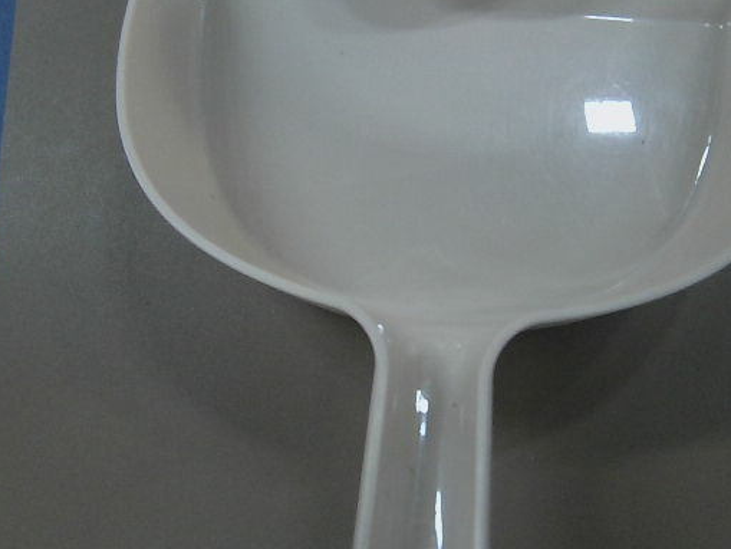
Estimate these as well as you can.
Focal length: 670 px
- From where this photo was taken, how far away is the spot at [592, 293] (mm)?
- 231 mm
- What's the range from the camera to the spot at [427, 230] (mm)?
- 245 mm
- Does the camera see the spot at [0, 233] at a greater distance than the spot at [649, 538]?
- yep
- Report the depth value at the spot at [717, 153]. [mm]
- 240 mm
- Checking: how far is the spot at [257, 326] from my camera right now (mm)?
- 242 mm
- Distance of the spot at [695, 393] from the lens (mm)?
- 223 mm
